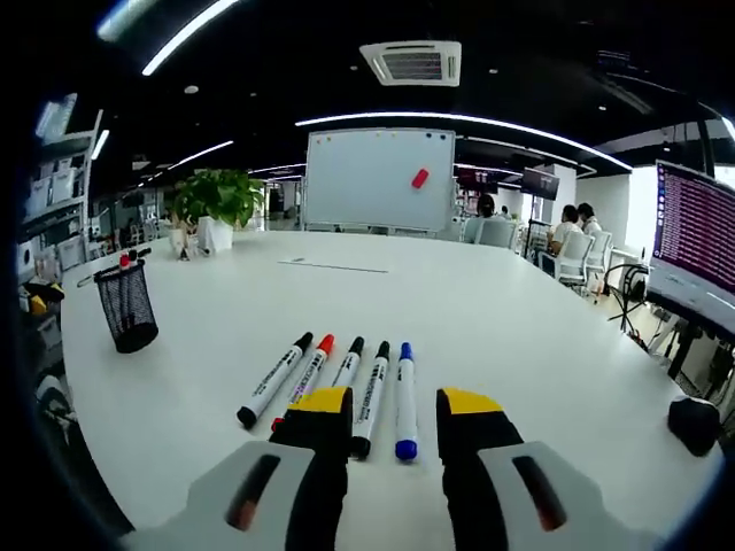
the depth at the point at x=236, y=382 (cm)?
17.5cm

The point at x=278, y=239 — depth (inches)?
37.7in

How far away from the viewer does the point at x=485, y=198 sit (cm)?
221.8cm

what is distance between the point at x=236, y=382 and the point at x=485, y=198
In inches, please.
99.4in

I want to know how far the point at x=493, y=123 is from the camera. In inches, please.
126.1in

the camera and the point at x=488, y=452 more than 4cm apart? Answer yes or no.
Yes

